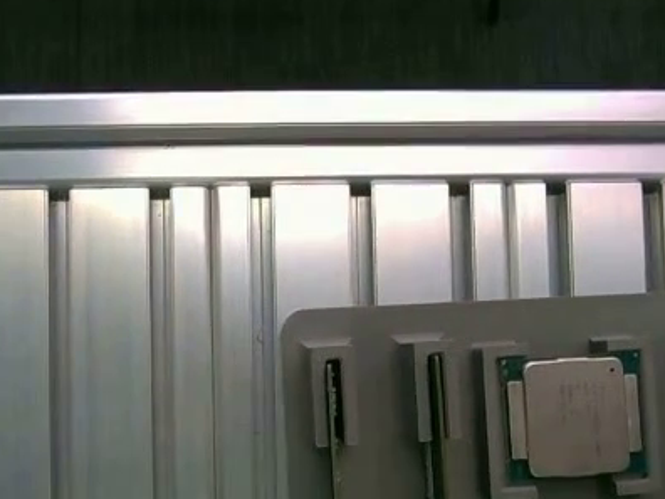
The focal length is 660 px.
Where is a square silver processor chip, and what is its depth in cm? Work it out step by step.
Position in the image: (573, 395)
Opposite edges: (572, 358), (580, 476)
Size in the image = sqrt((580 - 572)**2 + (476 - 358)**2) = 118 px
True size ~ 4.3 cm
Depth = focal length * true size / size in the image = 660 * 4.3 / 118 = 24.1 cm
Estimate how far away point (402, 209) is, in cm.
26.3
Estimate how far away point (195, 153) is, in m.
0.263
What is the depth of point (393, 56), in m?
1.130
